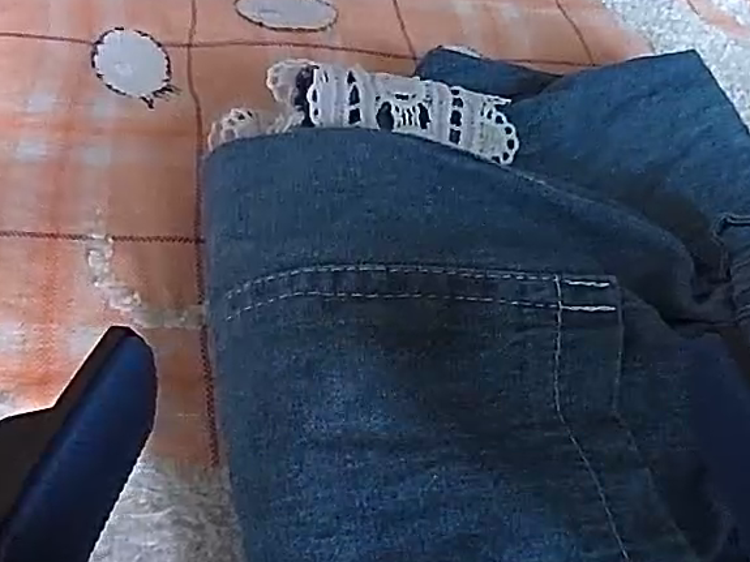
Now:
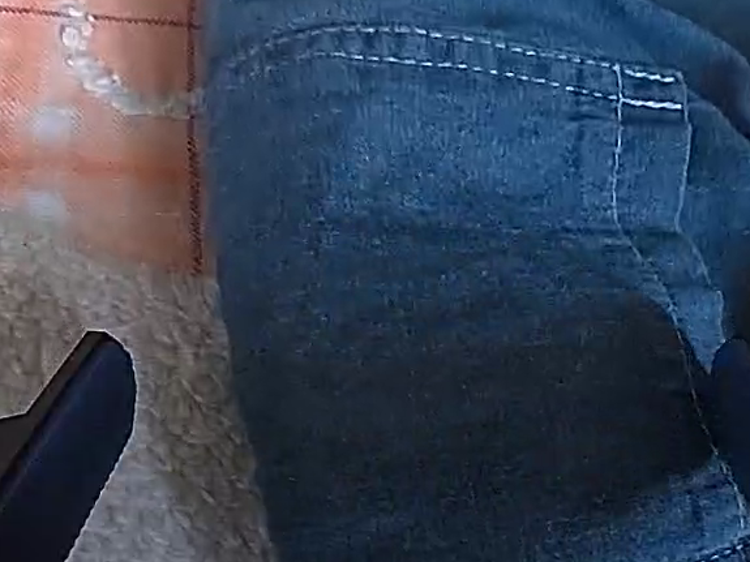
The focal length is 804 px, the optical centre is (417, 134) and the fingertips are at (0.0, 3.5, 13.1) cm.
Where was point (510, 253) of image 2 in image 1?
[458, 457]
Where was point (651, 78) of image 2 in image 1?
[587, 285]
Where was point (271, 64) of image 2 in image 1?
[260, 301]
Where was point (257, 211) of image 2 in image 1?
[254, 432]
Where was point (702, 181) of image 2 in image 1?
[635, 371]
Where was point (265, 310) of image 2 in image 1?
[264, 512]
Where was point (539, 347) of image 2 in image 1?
[477, 535]
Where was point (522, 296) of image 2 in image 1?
[465, 495]
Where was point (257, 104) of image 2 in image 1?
[250, 339]
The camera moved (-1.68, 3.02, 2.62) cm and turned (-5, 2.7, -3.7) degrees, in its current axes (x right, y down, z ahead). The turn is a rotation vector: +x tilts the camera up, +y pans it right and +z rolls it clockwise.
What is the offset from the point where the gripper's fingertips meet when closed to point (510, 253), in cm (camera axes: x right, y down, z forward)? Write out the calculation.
Same point in image 1: (458, 457)
Lens distortion: too large to triangulate
Depth ≈ 12.0 cm
Right of the camera = (x - centre x) · depth / focal length = (510 - 417) · 12.0 / 804 = 1.4 cm
Down from the camera = (y - centre y) · depth / focal length = (253 - 134) · 12.0 / 804 = 1.8 cm
From the fingertips = (right, down, depth) - fingertips = (1.4, 1.8, 12.0) - (0.0, 3.5, 13.1) = (1.4, -1.7, -1.1) cm
Between the fingers? no
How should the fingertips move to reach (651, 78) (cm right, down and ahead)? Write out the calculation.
Same point in image 1: (587, 285)
Lens distortion: small
Without the rotation = (587, 285) rotated by (5, -2.7, 3.7) degrees = (538, 222)
Shift in y = 222 - 78 = 144 px
Pixels from centre = 222 - 134 = 88 px
Depth = (focal length · move down - pixels from centre · move ahead) / shift = (804 · 3.02 - 88 · 2.62) / 144 = (2428.08 - 230.56) / 144 = 2197.52 / 144 = 15.3 cm
Right of the camera ≈ 4.6 cm
Down from the camera ≈ -1.1 cm
From the fingertips = (right, down, depth) - fingertips = (4.6, -1.1, 15.3) - (0.0, 3.5, 13.1) = (4.6, -4.6, 2.2) cm
Between the fingers? no
